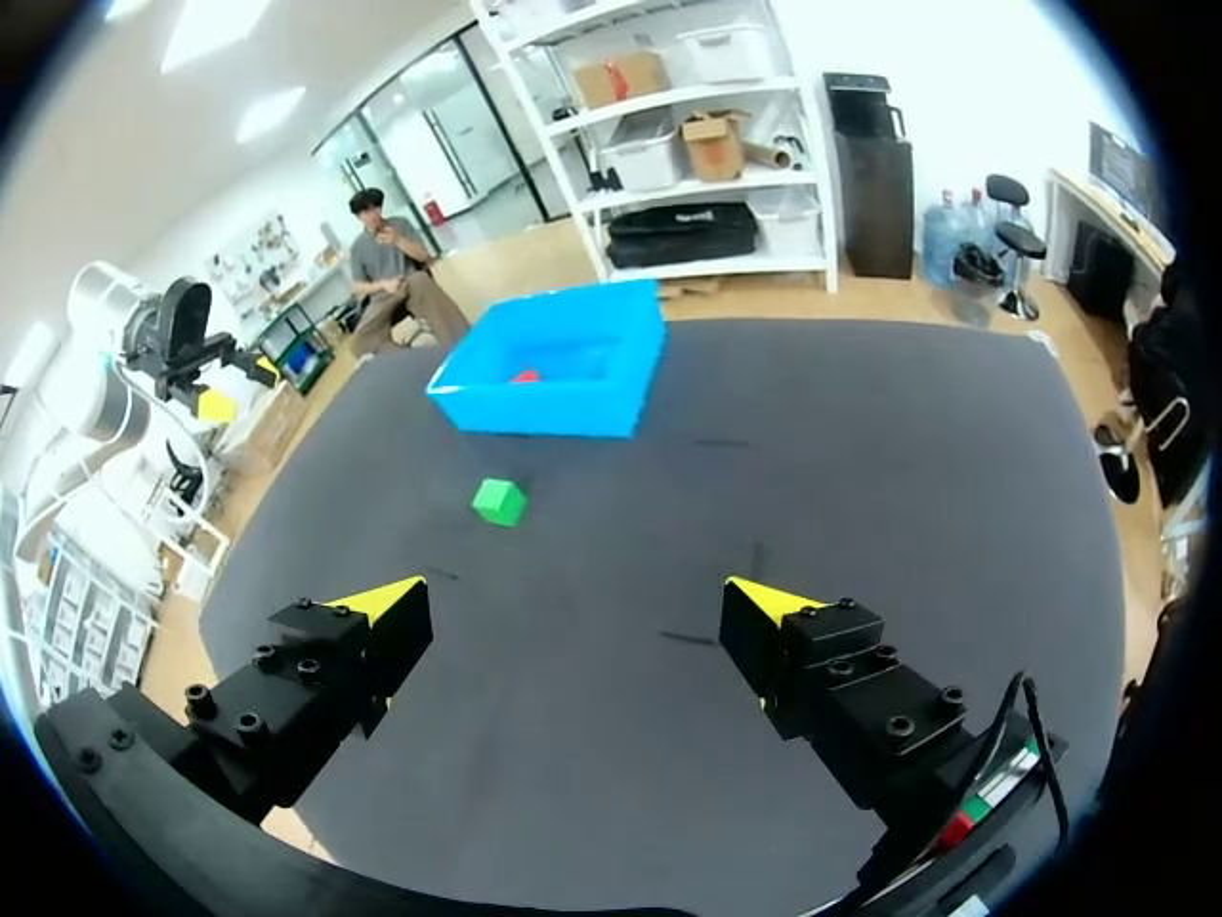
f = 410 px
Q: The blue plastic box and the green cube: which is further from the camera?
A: the blue plastic box
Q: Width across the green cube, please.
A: 1.7 inches
